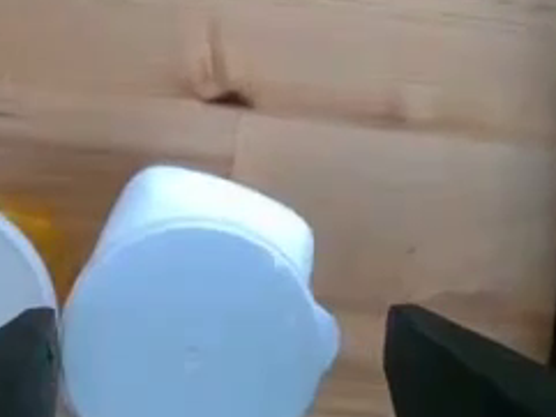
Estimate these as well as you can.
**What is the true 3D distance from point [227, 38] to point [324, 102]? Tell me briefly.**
Roughly 0.029 meters in a straight line.

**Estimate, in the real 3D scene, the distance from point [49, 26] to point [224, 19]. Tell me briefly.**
Looks like 0.044 meters.

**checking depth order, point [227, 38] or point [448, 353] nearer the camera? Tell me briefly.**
Point [448, 353].

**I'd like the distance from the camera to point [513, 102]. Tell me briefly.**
It's roughly 0.197 meters from the lens.

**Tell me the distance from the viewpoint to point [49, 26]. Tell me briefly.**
It's roughly 0.178 meters from the lens.

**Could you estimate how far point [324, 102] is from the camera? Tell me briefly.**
Looks like 0.190 meters.

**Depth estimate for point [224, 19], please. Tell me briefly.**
Around 0.184 meters.

